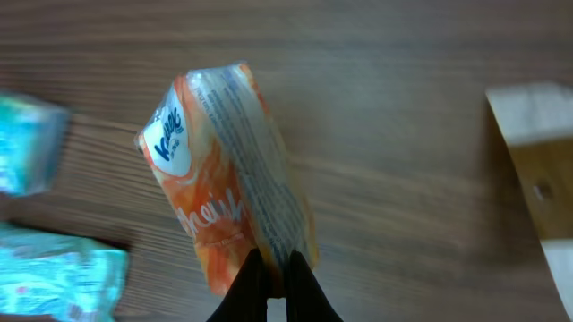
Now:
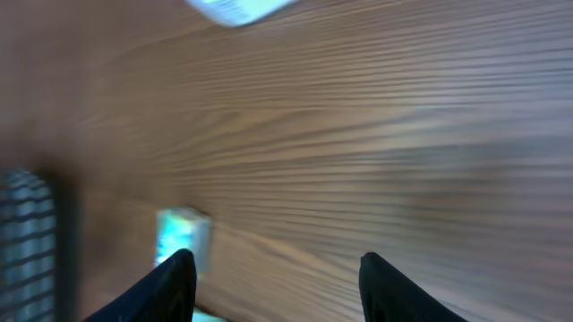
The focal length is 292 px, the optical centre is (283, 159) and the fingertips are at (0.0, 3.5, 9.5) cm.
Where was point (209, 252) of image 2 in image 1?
[65, 150]
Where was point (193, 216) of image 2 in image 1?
[39, 102]
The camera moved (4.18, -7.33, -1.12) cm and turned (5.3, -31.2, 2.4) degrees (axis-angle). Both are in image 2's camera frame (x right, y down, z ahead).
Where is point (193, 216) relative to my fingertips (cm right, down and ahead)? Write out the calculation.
In image 1: (39, 102)
Lens distortion: small
Without the rotation = (39, 102) rotated by (-5.3, 31.2, -2.4) degrees = (239, 145)
Disparity in y = 145 - 216 = -71 px
Pixels from centre = 145 - 159 = -14 px
Depth = (focal length * move down - pixels from centre * move ahead) / disparity = (292 * (-7.33) - (-14) * (-1.12)) / (-71) = (-2140.36 - 15.68) / (-71) = -2156.04 / (-71) = 30.4 cm
Right of the camera = (x - centre x) * depth / focal length = (193 - 283) * 30.4 / 292 = -9.4 cm
Down from the camera = (y - centre y) * depth / focal length = (216 - 159) * 30.4 / 292 = 5.9 cm
Offset = (right, down, depth) - fingertips = (-9.4, 5.9, 30.4) - (0.0, 3.5, 9.5) = (-9.4, 2.4, 20.9) cm
Would closing now pinch that exact spot? no
